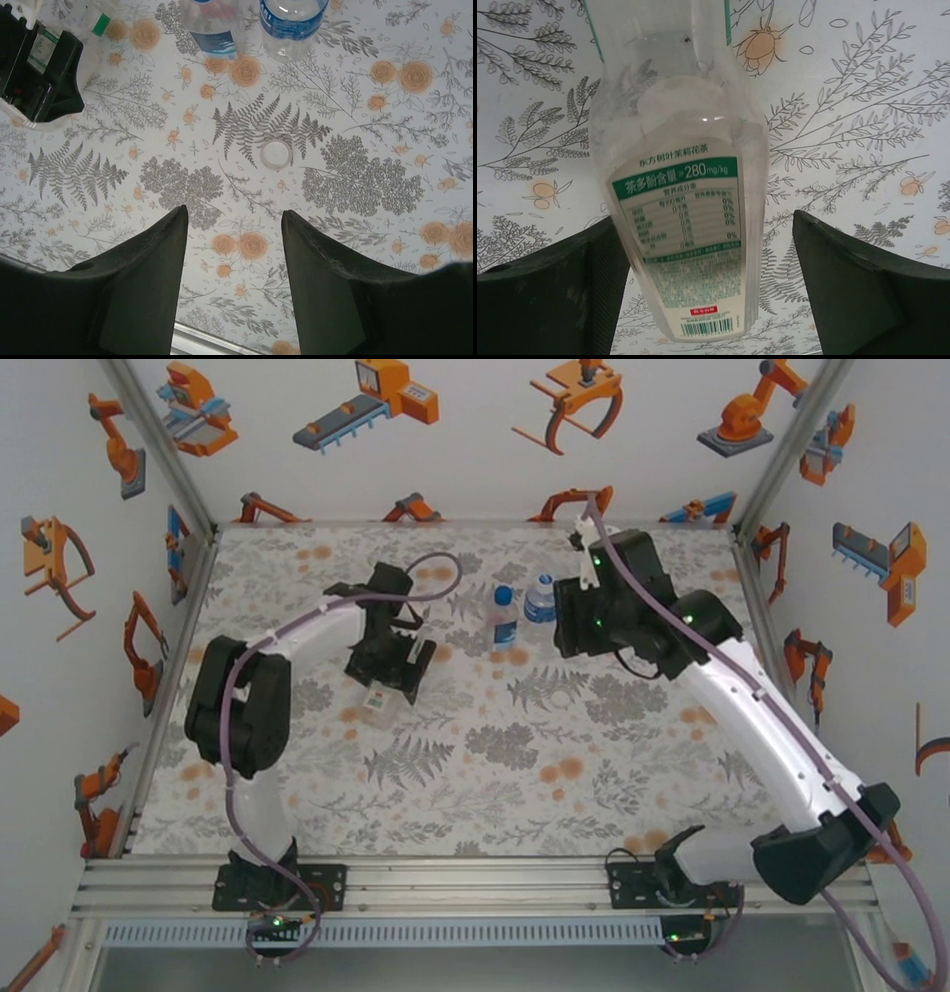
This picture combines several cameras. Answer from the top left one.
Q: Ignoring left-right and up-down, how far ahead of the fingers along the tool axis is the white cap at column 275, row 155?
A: roughly 19.2 cm
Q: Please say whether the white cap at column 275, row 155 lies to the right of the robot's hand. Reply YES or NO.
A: YES
